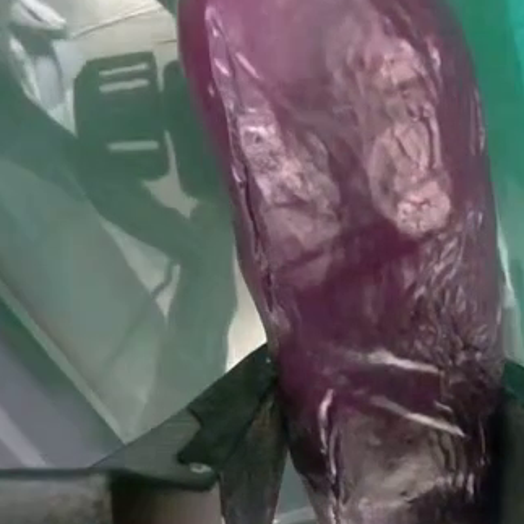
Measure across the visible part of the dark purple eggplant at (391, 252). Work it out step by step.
True size ~ 3.8 cm
Edge pixels: (251, 287), (493, 227)
Size in the image = sqrt((493 - 251)**2 + (287 - 227)**2) = 249 px
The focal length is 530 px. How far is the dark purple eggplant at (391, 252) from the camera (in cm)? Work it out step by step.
Depth = focal length * true size / size in the image = 530 * 3.8 / 249 = 8.1 cm
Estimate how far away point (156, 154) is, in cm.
12.2
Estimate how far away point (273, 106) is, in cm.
7.3
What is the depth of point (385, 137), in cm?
7.4
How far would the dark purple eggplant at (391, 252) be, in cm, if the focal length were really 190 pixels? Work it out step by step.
Depth = focal length * true size / size in the image = 190 * 3.8 / 249 = 2.9 cm
